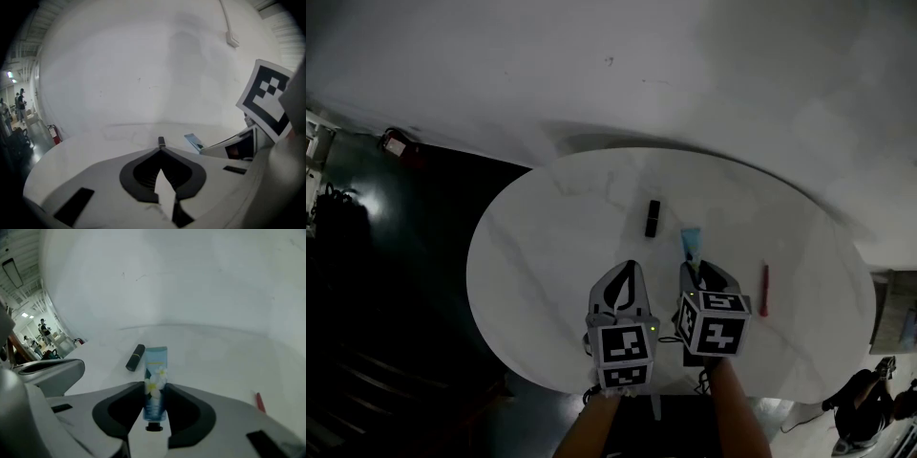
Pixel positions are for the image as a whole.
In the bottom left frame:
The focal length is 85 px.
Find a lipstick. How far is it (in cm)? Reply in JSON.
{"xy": [135, 357], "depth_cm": 20.4}
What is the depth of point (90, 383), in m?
0.187
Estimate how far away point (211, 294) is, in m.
0.199
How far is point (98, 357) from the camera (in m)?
0.263
